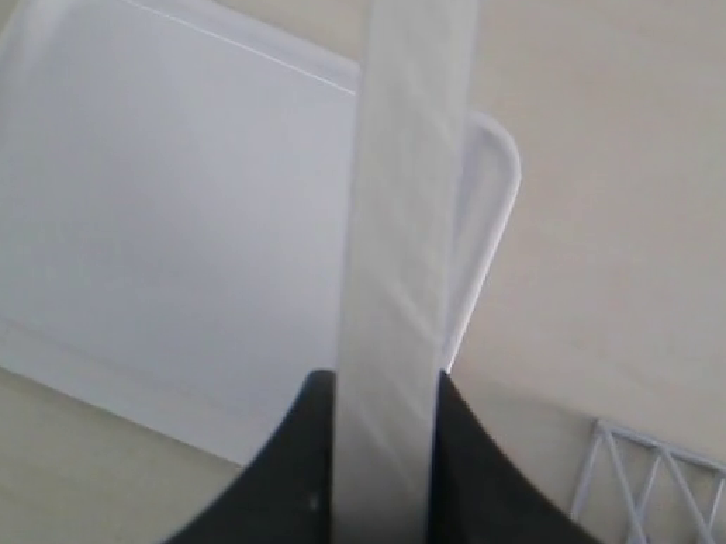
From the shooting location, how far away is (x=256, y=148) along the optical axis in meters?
0.341

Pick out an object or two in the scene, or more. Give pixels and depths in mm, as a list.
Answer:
- rack (692, 503): 325 mm
- tray (144, 211): 334 mm

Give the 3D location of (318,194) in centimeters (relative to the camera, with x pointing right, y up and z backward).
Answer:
(-2.2, 3.8, -34.0)

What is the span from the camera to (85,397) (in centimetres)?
32.0

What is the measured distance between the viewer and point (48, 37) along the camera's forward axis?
344 mm

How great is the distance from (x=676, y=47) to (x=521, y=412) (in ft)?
0.683

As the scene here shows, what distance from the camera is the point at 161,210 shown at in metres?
0.335

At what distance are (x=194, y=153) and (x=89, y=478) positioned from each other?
155mm

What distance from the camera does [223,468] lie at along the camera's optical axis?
0.321m

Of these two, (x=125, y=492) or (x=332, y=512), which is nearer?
(x=332, y=512)

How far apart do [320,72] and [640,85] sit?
0.547 feet

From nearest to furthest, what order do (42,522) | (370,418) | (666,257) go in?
(370,418) < (42,522) < (666,257)

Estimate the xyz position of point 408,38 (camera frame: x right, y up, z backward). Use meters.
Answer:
(0.005, 0.024, -0.070)

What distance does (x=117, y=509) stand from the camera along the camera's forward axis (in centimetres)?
31.6

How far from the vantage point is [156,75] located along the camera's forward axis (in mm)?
344

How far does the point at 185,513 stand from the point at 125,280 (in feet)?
0.356

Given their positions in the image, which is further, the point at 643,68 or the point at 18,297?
the point at 643,68

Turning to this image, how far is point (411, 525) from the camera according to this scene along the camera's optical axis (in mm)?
81
